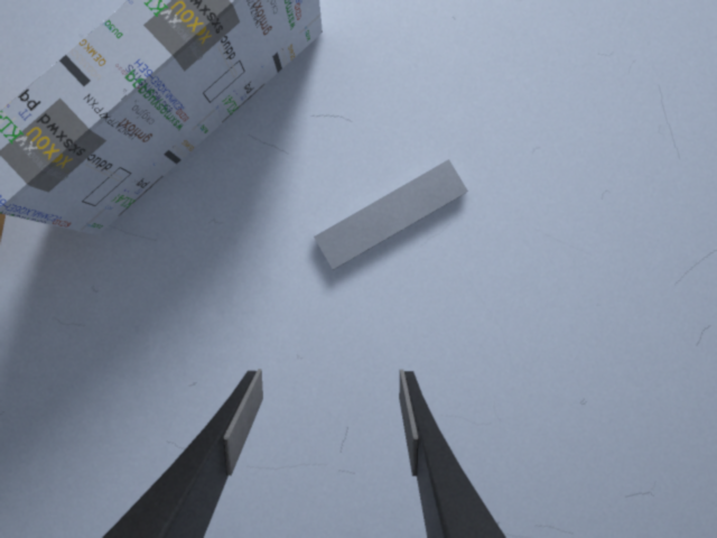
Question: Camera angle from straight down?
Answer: 3°

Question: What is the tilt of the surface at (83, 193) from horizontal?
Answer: 90°

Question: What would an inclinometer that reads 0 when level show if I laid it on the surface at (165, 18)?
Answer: 0°

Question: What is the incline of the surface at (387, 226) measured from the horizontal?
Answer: 0°

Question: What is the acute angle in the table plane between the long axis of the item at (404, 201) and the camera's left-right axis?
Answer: 30°

